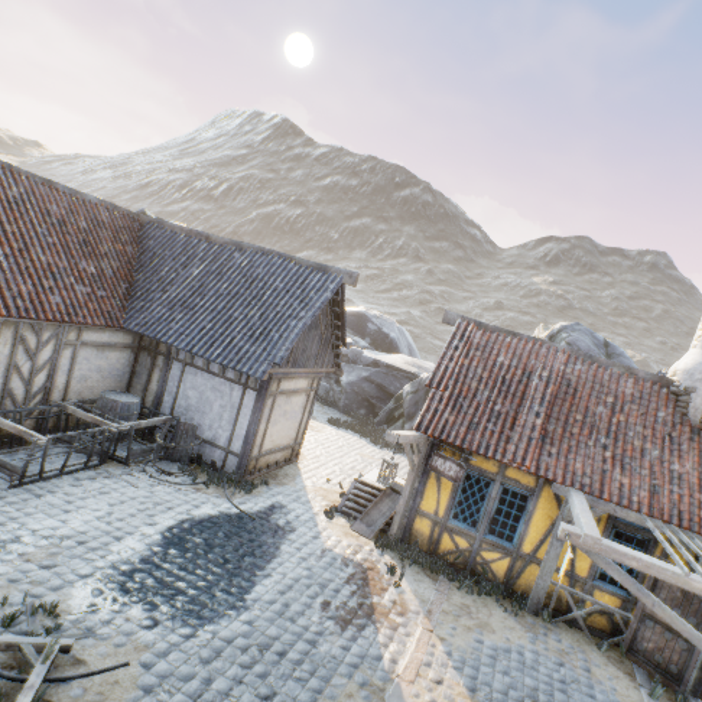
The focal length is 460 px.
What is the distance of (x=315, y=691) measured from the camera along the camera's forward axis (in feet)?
20.3

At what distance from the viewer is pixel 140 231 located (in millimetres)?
15299

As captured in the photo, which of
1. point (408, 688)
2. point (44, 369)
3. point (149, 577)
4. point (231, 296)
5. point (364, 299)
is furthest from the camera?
point (364, 299)

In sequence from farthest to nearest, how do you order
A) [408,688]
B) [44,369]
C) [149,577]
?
[44,369] > [149,577] > [408,688]

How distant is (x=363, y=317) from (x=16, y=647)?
102 feet

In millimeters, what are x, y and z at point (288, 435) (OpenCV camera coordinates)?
(-1809, 2547, 13882)

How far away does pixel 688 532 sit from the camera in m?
8.19

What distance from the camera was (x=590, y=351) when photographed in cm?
1783

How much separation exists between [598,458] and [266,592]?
7300 mm

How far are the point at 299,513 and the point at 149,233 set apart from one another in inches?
388

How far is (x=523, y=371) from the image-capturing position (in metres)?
11.2

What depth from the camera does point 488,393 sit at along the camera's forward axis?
1090 cm

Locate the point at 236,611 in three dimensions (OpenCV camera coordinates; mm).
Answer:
(-1797, 4164, 7378)

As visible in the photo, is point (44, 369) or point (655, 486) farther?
point (44, 369)

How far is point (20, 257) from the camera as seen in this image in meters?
11.1

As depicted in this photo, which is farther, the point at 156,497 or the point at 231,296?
the point at 231,296

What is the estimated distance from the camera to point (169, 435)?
516 inches

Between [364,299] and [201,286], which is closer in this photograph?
[201,286]

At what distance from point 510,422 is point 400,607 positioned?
15.2 ft

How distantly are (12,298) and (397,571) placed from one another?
9926mm

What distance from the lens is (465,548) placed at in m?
10.3

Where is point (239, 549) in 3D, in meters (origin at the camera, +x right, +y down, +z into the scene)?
(-2.15, 3.91, 9.13)

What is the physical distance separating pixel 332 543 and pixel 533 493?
4618 mm
